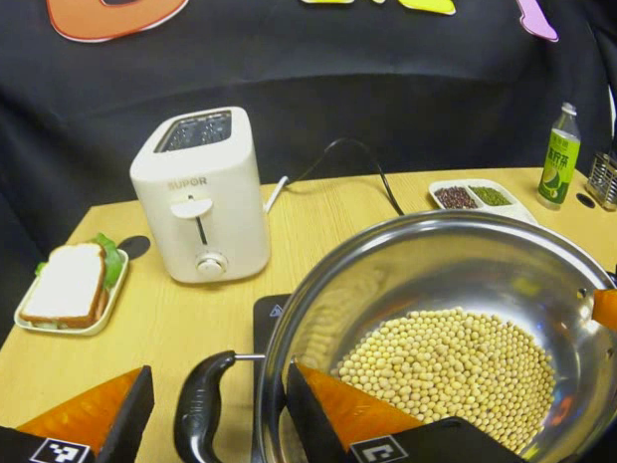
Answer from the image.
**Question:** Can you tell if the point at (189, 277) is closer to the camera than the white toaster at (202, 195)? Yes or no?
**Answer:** no

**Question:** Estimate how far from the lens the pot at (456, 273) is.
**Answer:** approx. 0.24 m

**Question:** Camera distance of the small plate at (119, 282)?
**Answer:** approx. 0.31 m

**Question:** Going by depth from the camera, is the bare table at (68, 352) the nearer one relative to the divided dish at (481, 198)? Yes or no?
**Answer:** yes

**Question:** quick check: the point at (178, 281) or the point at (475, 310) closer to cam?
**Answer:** the point at (475, 310)

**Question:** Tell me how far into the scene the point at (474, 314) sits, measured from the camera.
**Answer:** approx. 0.24 m

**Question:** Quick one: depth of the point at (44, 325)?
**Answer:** approx. 0.24 m

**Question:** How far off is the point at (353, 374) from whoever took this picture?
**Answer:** approx. 0.20 m

